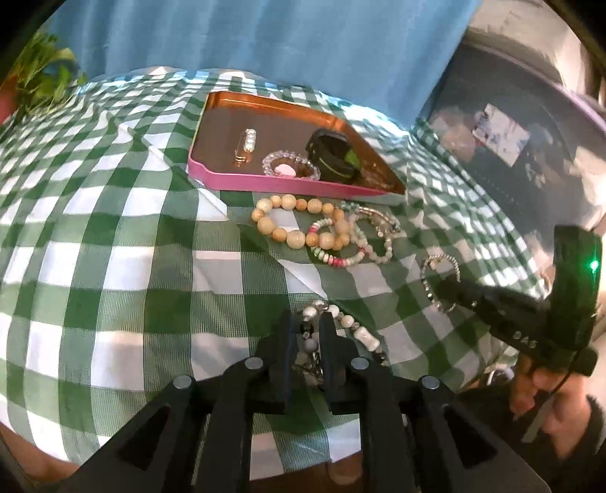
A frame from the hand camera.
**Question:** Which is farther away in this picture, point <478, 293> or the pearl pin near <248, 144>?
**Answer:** pearl pin near <248, 144>

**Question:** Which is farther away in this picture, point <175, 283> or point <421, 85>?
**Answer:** point <421, 85>

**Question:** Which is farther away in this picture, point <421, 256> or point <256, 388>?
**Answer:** point <421, 256>

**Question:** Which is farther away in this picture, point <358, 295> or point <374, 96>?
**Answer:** point <374, 96>

